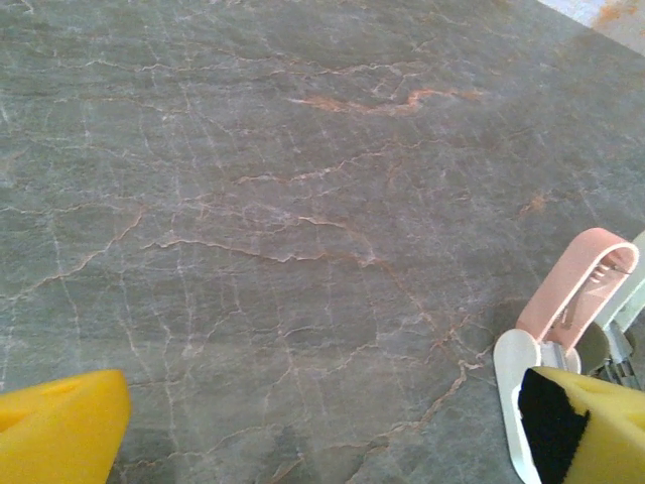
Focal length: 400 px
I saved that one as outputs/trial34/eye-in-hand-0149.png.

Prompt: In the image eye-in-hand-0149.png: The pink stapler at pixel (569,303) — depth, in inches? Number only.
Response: 7.2

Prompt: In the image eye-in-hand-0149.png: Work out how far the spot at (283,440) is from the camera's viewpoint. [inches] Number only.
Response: 5.5

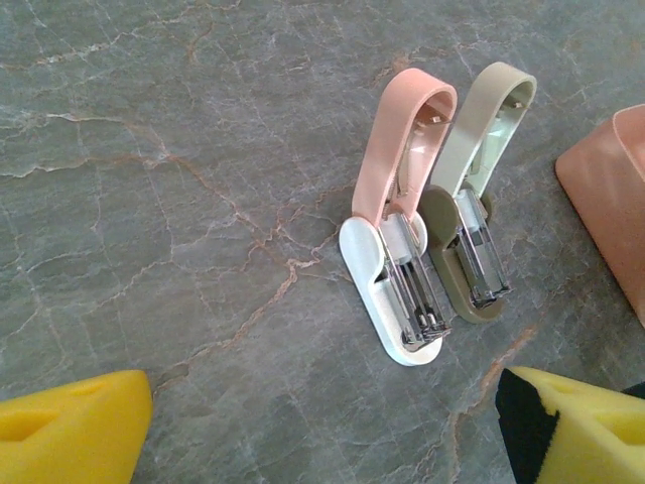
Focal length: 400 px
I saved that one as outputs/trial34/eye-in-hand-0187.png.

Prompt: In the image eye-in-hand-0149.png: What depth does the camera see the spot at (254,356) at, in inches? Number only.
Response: 5.9

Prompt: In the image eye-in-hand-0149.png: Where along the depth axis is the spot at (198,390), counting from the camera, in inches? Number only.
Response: 5.4

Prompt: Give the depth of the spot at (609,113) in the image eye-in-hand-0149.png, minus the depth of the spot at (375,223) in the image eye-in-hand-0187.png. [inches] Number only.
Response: 10.2

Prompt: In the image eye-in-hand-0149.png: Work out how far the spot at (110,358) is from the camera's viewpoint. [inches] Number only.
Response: 5.2

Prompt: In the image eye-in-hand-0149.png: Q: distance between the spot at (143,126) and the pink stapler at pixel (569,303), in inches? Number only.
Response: 8.3

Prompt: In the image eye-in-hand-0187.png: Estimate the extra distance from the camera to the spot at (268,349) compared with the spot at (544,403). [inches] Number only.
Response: 2.7

